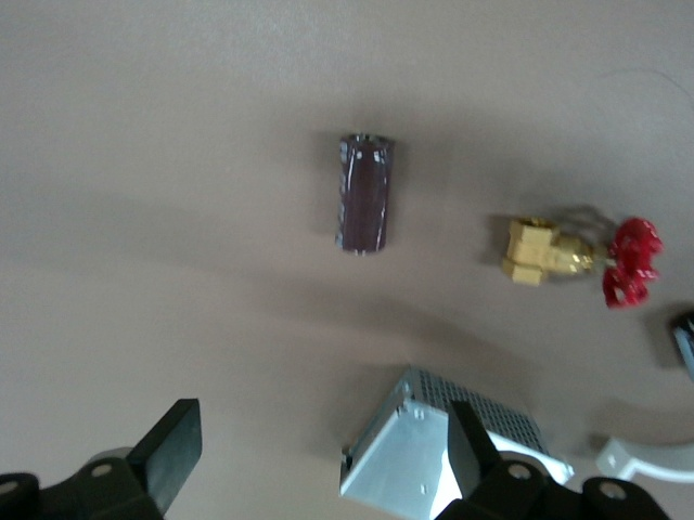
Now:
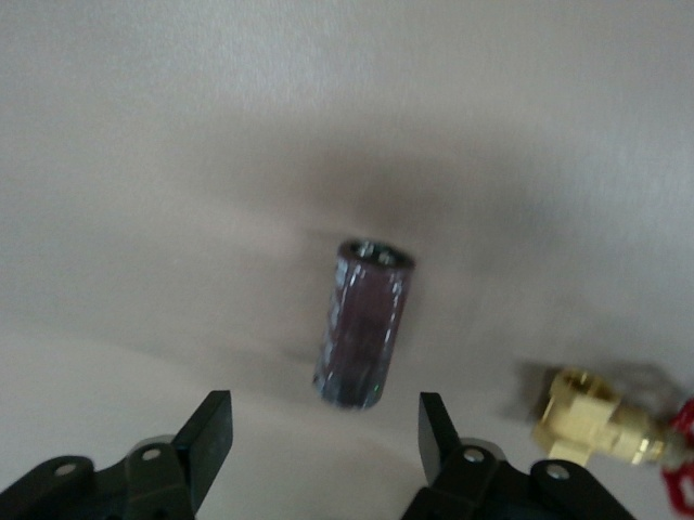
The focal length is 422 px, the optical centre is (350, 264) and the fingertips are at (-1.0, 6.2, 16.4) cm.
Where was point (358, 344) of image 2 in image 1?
[363, 202]
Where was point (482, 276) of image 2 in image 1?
[447, 152]
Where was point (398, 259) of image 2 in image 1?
[383, 139]
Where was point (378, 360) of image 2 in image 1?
[378, 208]
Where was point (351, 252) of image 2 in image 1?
[349, 138]
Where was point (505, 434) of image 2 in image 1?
[484, 276]
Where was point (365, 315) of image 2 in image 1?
[366, 179]
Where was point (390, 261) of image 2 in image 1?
[377, 140]
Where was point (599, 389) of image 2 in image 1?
[544, 225]
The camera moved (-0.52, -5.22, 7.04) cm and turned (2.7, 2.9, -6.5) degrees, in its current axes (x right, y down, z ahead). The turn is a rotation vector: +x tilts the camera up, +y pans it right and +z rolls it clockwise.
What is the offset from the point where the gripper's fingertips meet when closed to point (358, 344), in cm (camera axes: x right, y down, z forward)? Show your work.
Same point in image 1: (363, 202)
Lens distortion: small
Corrected for the turn = (363, 202) rotated by (-2.7, -2.9, 6.5) degrees = (347, 223)
Shift in y = 223 − 344 = -121 px
Pixels from centre = 223 − 264 = -41 px
Depth = (focal length × move down − pixels from centre × move ahead) ÷ shift = (422 × (-5.22) − (-41) × 7.04) ÷ (-121) = (-2202.84 − (-288.64)) ÷ (-121) = -1914.2 ÷ (-121) = 15.8 cm
Right of the camera = (x − centre x) × depth ÷ focal length = (358 − 350) × 15.8 ÷ 422 = 0.3 cm
Down from the camera = (y − centre y) × depth ÷ focal length = (344 − 264) × 15.8 ÷ 422 = 3.0 cm
From the fingertips = (right, down, depth) − fingertips = (0.3, 3.0, 15.8) − (-1.0, 6.2, 16.4) = (1.3, -3.2, -0.6) cm
Would closing now pinch that exact spot? no
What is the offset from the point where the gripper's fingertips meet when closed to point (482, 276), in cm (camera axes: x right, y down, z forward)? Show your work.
Same point in image 1: (447, 152)
Lens distortion: small
Corrected for the turn = (447, 152) rotated by (-2.7, -2.9, 6.5) degrees = (435, 184)
Shift in y = 184 − 276 = -92 px
Pixels from centre = 184 − 264 = -80 px
Depth = (focal length × move down − pixels from centre × move ahead) ÷ shift = (422 × (-5.22) − (-80) × 7.04) ÷ (-92) = (-2202.84 − (-563.2)) ÷ (-92) = -1639.64 ÷ (-92) = 17.8 cm
Right of the camera = (x − centre x) × depth ÷ focal length = (482 − 350) × 17.8 ÷ 422 = 5.6 cm
Down from the camera = (y − centre y) × depth ÷ focal length = (276 − 264) × 17.8 ÷ 422 = 0.5 cm
From the fingertips = (right, down, depth) − fingertips = (5.6, 0.5, 17.8) − (-1.0, 6.2, 16.4) = (6.6, -5.7, 1.4) cm
Would closing now pinch that exact spot? no
